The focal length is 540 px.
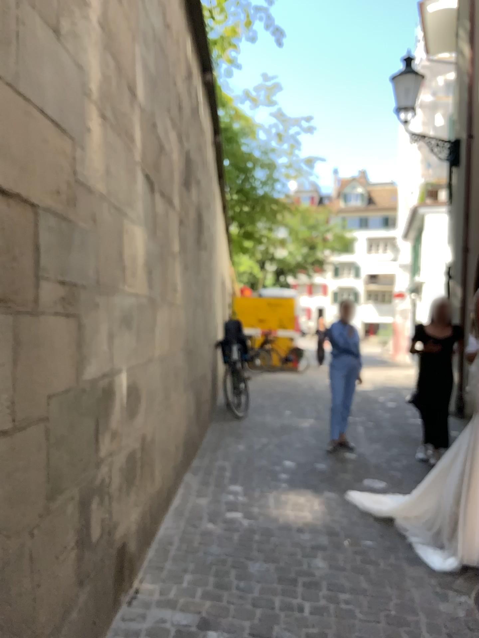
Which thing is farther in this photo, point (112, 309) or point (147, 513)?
point (147, 513)

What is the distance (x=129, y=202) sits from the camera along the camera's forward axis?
8.43 ft

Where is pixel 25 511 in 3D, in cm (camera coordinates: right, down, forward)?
(-58, 52, 145)

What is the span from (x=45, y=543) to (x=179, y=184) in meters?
3.13

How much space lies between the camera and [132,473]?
8.54 ft

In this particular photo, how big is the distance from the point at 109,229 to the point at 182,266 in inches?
83.3

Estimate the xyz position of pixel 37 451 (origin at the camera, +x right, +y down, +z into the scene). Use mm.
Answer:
(-571, 377, 1526)

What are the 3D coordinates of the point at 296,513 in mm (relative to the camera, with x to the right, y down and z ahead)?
(376, 1312, 3621)

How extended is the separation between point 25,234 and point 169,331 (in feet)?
7.39

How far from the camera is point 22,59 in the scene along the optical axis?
146 cm

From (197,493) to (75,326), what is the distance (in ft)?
7.91

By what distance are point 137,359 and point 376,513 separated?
1981 millimetres

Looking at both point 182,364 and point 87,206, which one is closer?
point 87,206

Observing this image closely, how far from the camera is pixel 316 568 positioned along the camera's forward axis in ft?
9.34

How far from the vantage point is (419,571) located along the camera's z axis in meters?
2.92

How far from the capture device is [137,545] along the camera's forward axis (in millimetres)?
2660

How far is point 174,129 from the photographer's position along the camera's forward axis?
4.01m

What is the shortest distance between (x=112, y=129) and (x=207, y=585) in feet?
6.97

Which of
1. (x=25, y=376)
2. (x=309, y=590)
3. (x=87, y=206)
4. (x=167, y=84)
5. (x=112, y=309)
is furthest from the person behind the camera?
(x=167, y=84)

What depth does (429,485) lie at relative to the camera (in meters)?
3.35

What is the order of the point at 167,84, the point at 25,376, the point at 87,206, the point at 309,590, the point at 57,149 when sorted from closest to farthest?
the point at 25,376 → the point at 57,149 → the point at 87,206 → the point at 309,590 → the point at 167,84

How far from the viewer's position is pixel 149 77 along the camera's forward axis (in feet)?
10.3

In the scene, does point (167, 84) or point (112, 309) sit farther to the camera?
point (167, 84)
